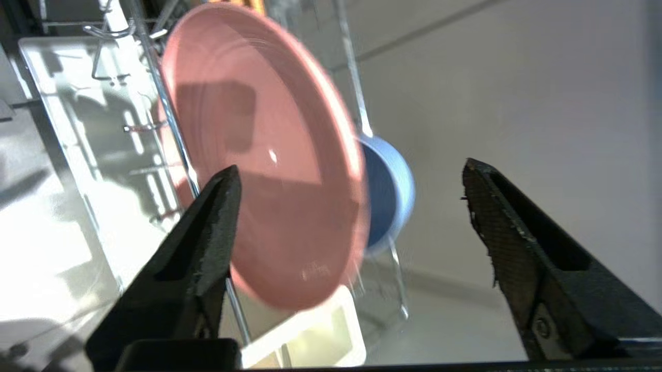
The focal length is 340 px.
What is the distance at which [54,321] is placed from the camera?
22.88 inches

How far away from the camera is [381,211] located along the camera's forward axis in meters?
0.330

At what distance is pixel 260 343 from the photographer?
278 millimetres

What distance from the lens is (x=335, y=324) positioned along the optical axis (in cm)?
33.7

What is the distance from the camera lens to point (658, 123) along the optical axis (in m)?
0.242
